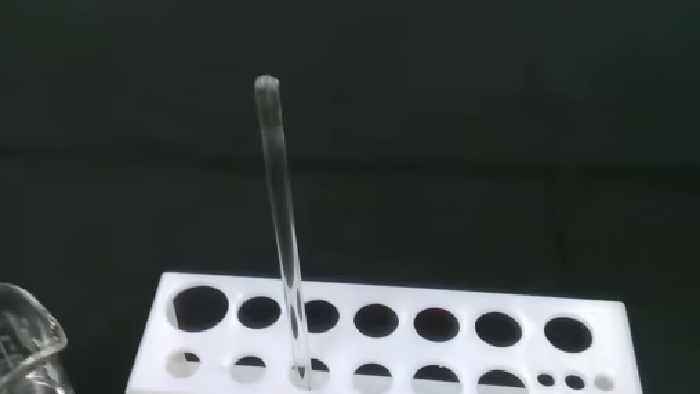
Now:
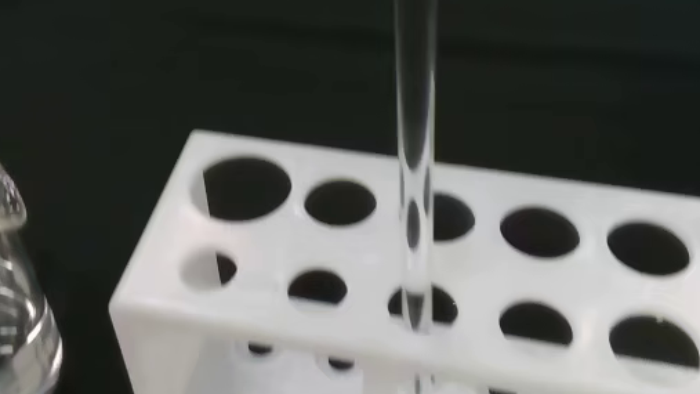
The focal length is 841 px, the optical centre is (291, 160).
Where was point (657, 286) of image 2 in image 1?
[439, 347]
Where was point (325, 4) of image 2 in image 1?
[242, 132]
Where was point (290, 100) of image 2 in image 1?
[222, 213]
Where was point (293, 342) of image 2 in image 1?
out of view
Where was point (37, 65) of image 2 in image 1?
[30, 201]
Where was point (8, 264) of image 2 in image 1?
[48, 366]
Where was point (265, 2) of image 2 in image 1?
[197, 133]
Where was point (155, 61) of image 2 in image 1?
[119, 190]
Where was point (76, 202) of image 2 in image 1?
[76, 308]
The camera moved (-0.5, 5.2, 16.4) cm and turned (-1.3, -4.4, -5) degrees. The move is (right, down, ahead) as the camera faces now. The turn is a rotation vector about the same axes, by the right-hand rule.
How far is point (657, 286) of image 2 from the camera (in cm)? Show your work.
Same point in image 1: (439, 347)
Lens distortion: small
Corrected for the turn = (439, 347) rotated by (1.3, 4.4, 5) degrees = (489, 345)
Parallax in x = 489 - 657 = -168 px
Pixels from centre = 489 - 291 = 198 px
Depth = (focal length × move right - pixels from centre × move ahead) / parallax = (841 × (-0.5) - 198 × 16.4) / (-168) = (-420.5 - 3247.2) / (-168) = -3667.7 / (-168) = 21.8 cm
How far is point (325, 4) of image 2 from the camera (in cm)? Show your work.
Same point in image 1: (242, 132)
Lens distortion: small
Corrected for the turn = (242, 132) rotated by (1.3, 4.4, 5) degrees = (310, 112)
Parallax in y = 112 - 4 = 108 px
Pixels from centre = 112 - 160 = -48 px
Depth = (focal length × move down - pixels from centre × move ahead) / parallax = (841 × 5.2 - (-48) × 16.4) / 108 = (4373.2 - (-787.2)) / 108 = 5160.4 / 108 = 47.8 cm
